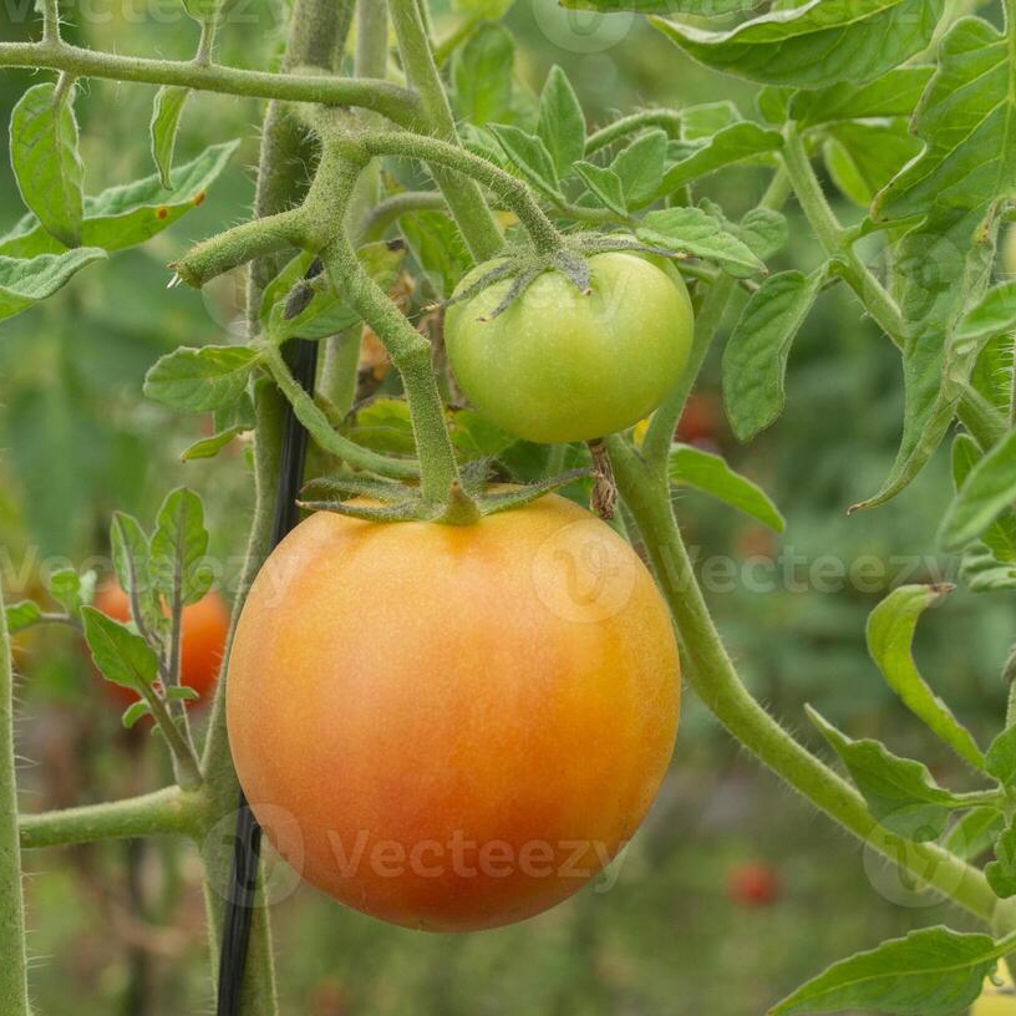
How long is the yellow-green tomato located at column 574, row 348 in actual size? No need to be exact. I'd say 36 mm.
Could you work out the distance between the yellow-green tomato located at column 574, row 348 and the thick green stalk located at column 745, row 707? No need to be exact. Somewhere around 90 mm.
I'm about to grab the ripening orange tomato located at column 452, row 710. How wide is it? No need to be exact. It's about 67 mm across.
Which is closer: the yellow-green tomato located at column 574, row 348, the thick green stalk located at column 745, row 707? Closer: the yellow-green tomato
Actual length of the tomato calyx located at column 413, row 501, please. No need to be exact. About 46 mm, I think.
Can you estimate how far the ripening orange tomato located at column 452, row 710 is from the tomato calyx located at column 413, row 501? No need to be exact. Around 37 mm.
